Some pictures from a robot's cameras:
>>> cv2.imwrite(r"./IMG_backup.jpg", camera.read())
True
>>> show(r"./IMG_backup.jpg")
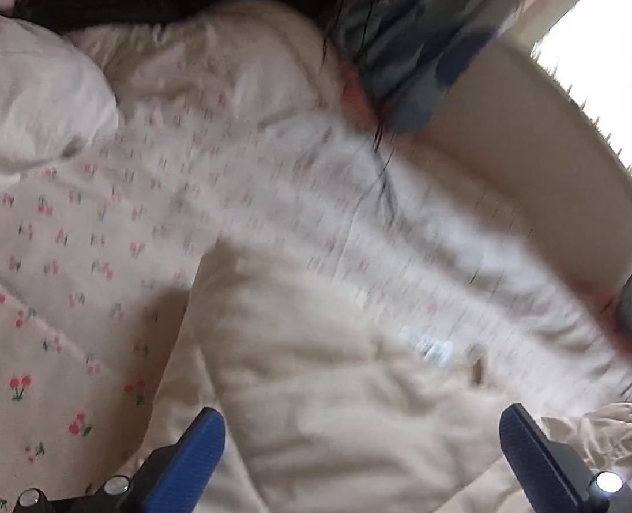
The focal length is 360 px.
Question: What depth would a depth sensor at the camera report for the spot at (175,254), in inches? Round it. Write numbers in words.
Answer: twelve inches

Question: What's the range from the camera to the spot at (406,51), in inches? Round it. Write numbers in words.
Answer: twenty-eight inches

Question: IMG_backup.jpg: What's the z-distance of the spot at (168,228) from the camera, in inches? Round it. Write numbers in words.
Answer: twelve inches

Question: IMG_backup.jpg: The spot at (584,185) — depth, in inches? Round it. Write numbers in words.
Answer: thirty-three inches

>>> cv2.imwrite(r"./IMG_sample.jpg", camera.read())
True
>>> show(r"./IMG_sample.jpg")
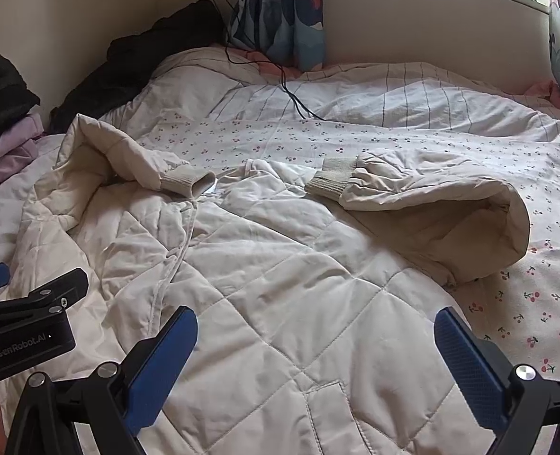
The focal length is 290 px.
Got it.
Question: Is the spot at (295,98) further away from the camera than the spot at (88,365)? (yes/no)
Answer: yes

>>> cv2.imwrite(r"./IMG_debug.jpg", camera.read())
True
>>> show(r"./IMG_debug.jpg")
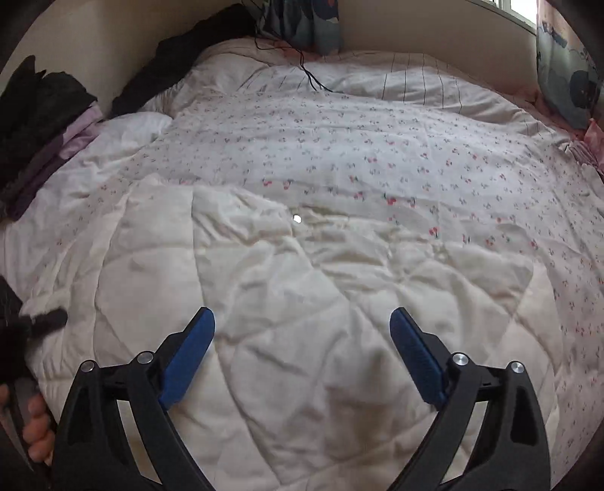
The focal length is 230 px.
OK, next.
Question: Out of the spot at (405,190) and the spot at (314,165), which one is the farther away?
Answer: the spot at (314,165)

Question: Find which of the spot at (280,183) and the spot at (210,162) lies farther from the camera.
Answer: the spot at (210,162)

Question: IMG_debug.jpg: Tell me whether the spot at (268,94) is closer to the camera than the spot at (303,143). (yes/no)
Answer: no

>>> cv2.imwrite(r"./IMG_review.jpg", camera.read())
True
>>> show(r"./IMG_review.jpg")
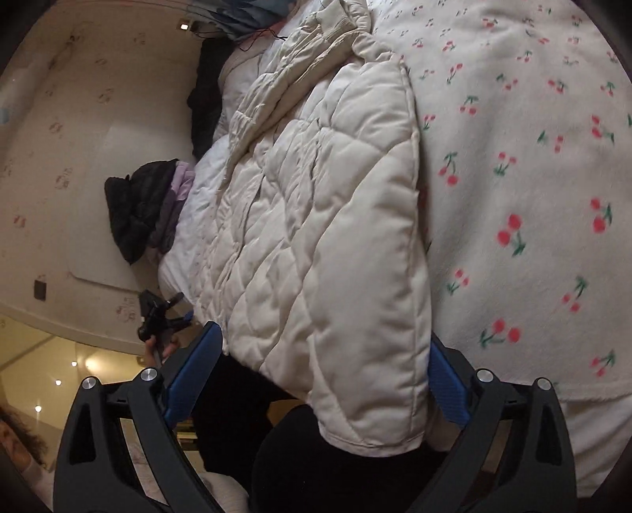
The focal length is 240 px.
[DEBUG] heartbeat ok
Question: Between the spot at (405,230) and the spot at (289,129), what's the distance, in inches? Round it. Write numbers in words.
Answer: eleven inches

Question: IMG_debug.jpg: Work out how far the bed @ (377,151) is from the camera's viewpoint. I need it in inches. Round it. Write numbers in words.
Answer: thirteen inches

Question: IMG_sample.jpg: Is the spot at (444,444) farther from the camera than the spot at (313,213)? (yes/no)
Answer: no

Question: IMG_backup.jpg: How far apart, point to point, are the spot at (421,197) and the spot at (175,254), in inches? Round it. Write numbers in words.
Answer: nineteen inches

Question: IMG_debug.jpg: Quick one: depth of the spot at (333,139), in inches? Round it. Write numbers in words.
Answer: fifteen inches

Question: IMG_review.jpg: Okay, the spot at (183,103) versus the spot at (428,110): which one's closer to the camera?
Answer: the spot at (428,110)

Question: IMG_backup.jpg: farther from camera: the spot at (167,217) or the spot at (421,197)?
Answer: the spot at (421,197)

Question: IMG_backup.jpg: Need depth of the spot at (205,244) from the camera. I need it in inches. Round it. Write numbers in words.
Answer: thirteen inches

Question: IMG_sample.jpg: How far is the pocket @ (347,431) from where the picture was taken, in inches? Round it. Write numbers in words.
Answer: six inches

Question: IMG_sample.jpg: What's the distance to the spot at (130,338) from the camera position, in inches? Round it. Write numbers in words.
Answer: eight inches

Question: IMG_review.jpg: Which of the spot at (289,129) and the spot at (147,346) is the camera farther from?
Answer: the spot at (147,346)

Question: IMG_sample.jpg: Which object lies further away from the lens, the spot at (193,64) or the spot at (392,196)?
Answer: the spot at (193,64)

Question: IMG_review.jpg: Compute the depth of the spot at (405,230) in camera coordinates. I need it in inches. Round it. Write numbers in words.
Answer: four inches

